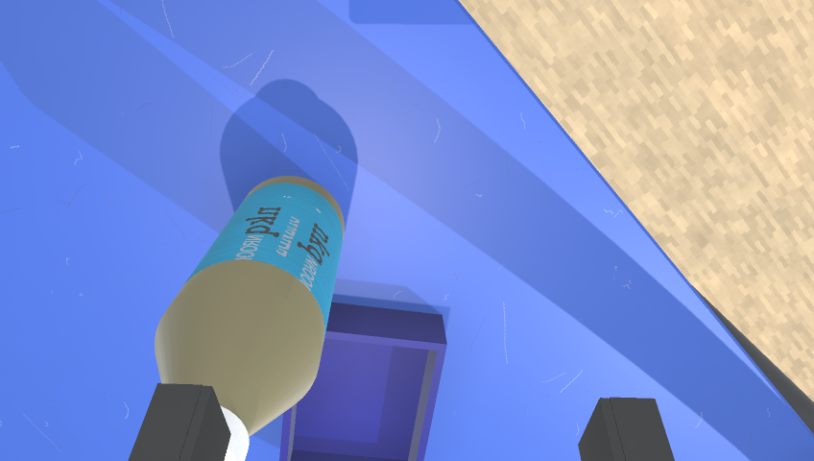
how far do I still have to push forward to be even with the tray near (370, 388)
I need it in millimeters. Approx. 153 mm.
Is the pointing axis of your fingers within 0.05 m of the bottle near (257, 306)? Nope.
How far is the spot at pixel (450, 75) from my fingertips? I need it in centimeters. approx 23.9 cm
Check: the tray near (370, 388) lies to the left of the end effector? Yep.
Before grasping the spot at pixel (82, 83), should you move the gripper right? Nope.
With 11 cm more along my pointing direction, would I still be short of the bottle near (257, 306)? Nope.
